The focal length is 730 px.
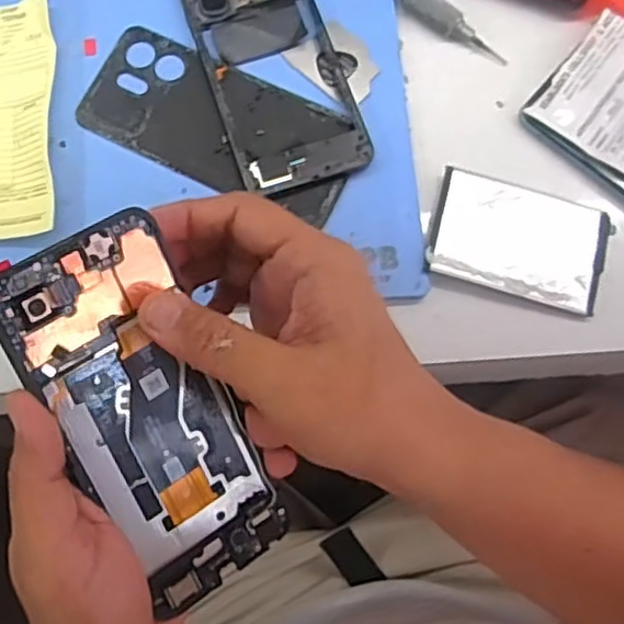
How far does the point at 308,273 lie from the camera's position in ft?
0.93

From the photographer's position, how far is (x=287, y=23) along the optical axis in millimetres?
435

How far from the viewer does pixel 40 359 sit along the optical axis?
0.871 feet

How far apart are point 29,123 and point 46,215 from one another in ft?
0.20

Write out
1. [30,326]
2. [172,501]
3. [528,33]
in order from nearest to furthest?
[30,326] < [172,501] < [528,33]

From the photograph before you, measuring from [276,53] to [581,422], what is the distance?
0.39m

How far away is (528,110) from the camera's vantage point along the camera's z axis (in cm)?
44.2

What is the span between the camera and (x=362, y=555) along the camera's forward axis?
52.6cm

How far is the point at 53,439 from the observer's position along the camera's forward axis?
0.879 ft

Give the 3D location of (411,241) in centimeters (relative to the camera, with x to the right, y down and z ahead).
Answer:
(5.4, -4.1, 42.0)

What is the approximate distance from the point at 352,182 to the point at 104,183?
5.66 inches

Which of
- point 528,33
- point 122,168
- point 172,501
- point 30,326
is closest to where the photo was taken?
point 30,326

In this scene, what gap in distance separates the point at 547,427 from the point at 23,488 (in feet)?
1.55

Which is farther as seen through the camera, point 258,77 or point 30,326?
point 258,77

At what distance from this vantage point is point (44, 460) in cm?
26.2

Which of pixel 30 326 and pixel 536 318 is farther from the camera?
pixel 536 318

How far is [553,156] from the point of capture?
0.44m

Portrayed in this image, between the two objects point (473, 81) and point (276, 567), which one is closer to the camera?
point (473, 81)

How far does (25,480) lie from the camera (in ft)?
0.85

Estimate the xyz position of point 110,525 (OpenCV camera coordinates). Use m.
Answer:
(-0.079, 0.083, 0.281)

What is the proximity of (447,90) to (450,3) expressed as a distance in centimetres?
5.6

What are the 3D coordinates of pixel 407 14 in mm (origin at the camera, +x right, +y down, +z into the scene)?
(57, -184, 451)

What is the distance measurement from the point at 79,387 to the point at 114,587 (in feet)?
0.25
